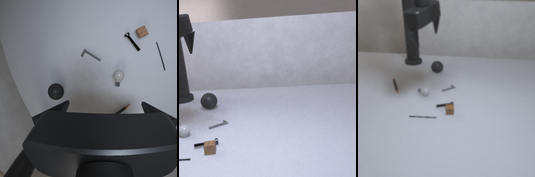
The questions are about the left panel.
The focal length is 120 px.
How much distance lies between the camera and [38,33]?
1.282 ft

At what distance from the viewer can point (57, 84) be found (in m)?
0.405

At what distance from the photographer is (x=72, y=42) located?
1.183 ft

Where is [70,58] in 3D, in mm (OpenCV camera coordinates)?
(-60, -95, 384)

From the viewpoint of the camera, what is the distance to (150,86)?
1.086 feet

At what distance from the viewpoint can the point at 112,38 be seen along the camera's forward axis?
1.041 ft

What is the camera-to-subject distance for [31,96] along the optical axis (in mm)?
517

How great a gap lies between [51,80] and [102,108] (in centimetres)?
20.9

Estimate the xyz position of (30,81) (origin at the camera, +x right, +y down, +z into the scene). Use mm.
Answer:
(-246, -27, 486)

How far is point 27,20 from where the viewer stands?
1.267 ft

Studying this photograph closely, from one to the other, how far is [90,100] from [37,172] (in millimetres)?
577

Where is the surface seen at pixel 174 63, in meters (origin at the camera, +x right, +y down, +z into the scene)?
(0.237, -0.068, 0.282)

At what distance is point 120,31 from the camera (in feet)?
0.993

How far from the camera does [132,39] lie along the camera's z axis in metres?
0.299

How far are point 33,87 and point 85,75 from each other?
0.247m
